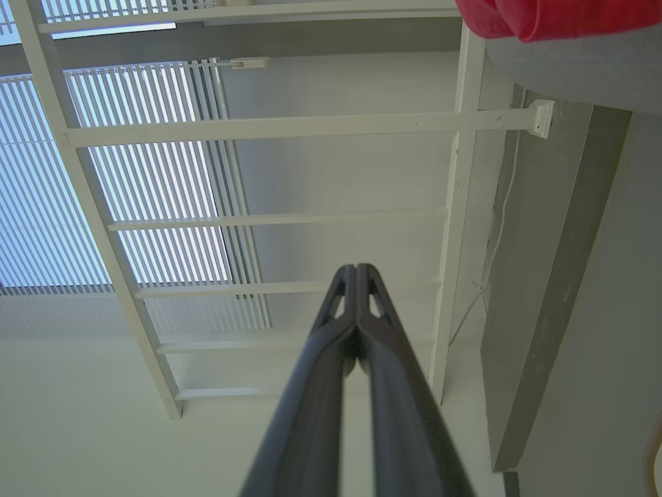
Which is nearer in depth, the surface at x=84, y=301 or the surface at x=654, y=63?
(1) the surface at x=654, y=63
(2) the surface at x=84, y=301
(1) the surface at x=654, y=63
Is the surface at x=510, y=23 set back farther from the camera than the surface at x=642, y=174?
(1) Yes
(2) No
(2) No
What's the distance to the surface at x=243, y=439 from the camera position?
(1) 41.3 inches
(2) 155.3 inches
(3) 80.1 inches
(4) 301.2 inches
(1) 41.3 inches
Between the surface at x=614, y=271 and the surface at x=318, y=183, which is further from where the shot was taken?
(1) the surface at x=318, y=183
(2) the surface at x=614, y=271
(1) the surface at x=318, y=183
